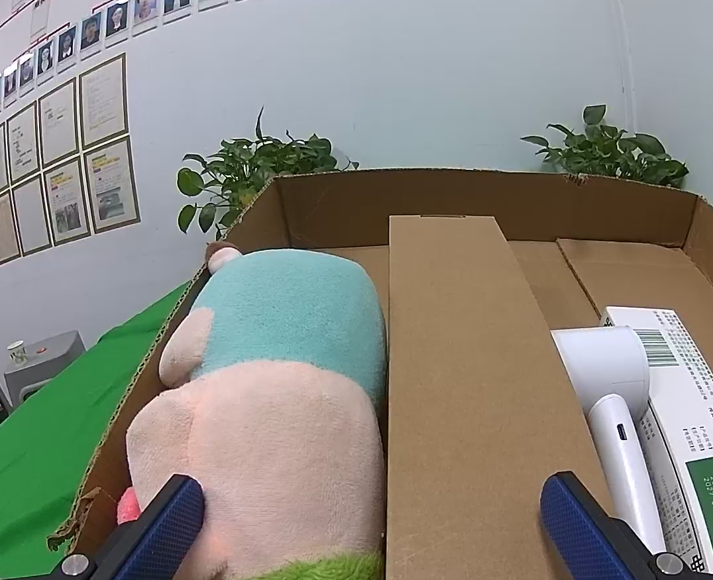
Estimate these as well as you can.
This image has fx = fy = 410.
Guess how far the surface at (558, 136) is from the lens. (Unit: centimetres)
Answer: Around 104.1 centimetres.
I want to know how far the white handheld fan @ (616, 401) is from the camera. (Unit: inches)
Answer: Around 6.1 inches.
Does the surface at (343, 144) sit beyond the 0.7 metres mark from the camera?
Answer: Yes.
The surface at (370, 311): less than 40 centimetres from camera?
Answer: Yes.
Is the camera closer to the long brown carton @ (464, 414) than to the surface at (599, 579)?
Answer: No.
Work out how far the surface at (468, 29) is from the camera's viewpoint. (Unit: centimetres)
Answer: Around 97.5 centimetres.
